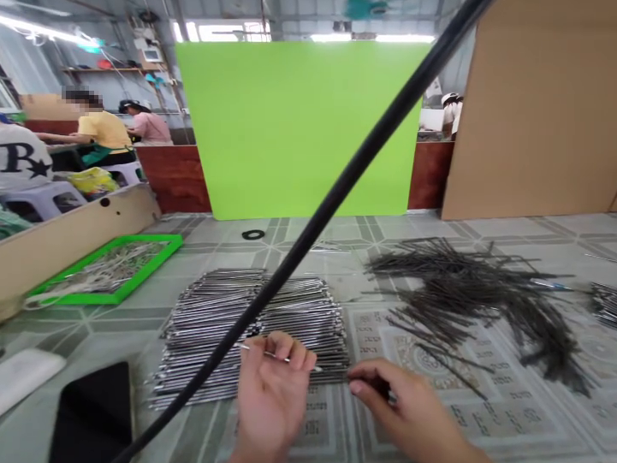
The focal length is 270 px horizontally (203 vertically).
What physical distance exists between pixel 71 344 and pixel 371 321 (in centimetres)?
47.4

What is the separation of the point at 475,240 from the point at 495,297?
0.275 m

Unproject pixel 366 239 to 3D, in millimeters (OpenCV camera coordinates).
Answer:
(158, 26, 722)

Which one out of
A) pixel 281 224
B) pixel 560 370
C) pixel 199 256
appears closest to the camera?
pixel 560 370

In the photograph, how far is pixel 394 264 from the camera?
0.590 metres

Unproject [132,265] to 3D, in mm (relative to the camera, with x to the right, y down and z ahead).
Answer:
(-383, 96, 632)

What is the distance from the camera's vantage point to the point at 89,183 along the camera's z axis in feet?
7.960

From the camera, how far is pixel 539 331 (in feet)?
1.386

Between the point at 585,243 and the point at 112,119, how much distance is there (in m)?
3.375

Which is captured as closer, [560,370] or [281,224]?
[560,370]

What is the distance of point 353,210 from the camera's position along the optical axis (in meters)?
0.871

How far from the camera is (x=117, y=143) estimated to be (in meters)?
2.760

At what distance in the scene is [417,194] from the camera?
2.794 feet

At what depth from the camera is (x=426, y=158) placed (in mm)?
776

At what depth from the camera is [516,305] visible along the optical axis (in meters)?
0.470

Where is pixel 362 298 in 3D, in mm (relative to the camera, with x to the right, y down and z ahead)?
(103, 164, 513)

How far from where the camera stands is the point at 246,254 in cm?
67.7

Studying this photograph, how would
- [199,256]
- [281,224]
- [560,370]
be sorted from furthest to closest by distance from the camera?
[281,224] → [199,256] → [560,370]

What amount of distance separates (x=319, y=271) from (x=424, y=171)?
0.539 metres

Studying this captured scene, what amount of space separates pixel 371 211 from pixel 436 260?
1.098ft

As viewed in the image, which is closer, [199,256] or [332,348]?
[332,348]

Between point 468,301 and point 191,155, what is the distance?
81.0 cm
